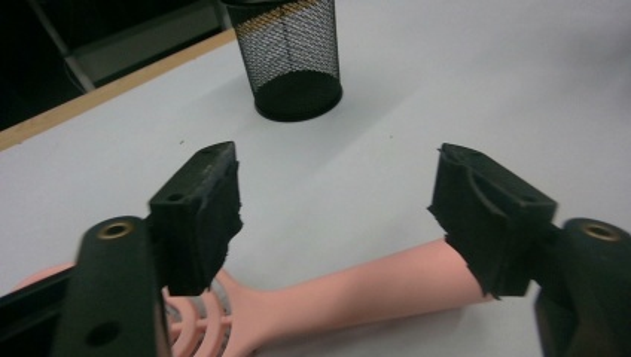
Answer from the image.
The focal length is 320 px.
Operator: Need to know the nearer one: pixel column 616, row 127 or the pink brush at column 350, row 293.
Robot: Going with the pink brush at column 350, row 293.
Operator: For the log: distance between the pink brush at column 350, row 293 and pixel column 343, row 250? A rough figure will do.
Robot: The distance is about 0.05 metres.
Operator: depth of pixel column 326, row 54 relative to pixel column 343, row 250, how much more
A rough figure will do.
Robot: Pixel column 326, row 54 is farther by 0.07 metres.
